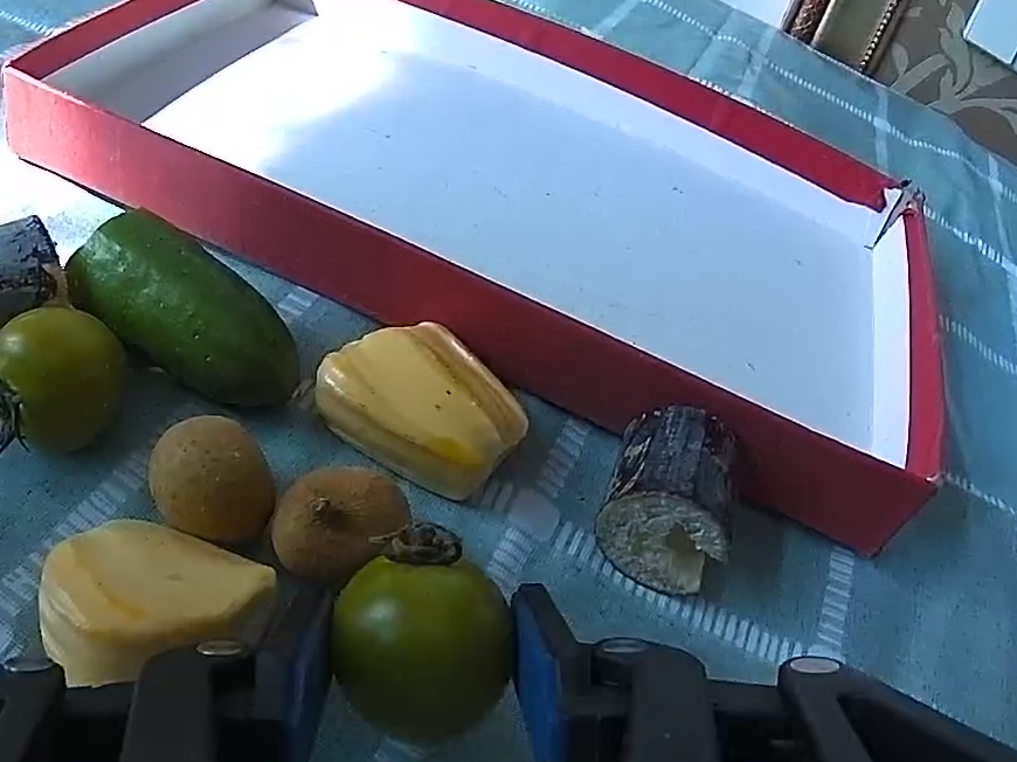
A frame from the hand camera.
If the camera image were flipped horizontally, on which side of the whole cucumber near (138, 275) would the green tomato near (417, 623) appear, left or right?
left
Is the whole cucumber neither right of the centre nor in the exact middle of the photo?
yes
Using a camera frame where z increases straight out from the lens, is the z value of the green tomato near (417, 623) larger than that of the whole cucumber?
no
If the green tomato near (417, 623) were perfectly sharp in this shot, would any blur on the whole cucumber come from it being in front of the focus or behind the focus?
behind the focus
